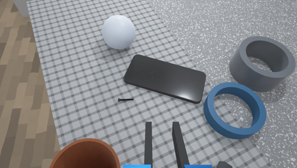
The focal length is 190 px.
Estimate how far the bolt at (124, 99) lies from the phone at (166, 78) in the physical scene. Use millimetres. around 88 millimetres
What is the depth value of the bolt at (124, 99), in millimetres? around 343 millimetres
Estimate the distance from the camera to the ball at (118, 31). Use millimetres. around 360 millimetres
